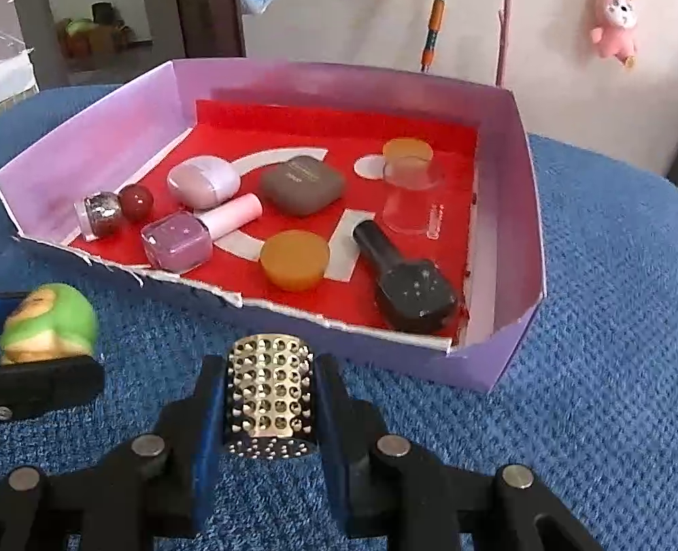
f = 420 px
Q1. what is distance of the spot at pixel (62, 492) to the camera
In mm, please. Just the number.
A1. 61

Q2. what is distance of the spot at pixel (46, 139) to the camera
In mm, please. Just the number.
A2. 233

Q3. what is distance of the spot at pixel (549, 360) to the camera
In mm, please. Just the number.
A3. 196

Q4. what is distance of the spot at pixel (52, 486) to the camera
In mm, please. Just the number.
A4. 62

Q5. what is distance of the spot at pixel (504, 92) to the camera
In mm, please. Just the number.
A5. 280

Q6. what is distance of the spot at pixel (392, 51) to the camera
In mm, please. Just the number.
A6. 1241

